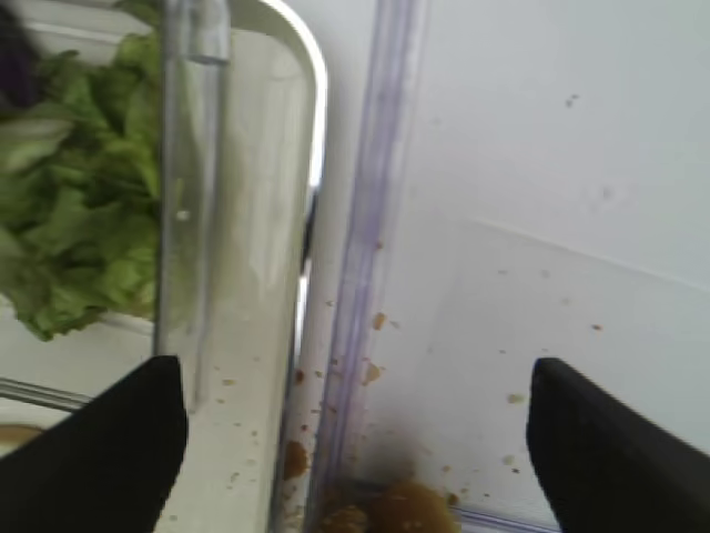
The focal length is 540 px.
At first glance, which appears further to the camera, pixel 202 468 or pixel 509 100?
pixel 202 468

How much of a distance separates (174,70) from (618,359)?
0.186 metres

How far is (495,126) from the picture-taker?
0.194 m

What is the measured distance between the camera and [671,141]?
0.190 metres

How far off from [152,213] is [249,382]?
8.4 cm

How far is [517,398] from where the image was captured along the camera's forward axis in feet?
0.715

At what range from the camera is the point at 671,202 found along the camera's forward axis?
0.639ft

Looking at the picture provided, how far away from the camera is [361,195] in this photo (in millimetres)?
204

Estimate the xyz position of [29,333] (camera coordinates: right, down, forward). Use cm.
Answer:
(-13.7, 3.5, 22.8)

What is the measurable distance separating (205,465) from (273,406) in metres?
0.042

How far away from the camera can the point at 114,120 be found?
0.178m

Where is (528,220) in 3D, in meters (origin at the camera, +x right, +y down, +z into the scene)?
(0.063, -0.011, 0.201)

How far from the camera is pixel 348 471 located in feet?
0.763

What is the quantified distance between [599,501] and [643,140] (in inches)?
5.59

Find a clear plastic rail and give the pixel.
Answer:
(367, 254)

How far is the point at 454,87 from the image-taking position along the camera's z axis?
191 millimetres

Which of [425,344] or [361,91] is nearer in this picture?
[361,91]
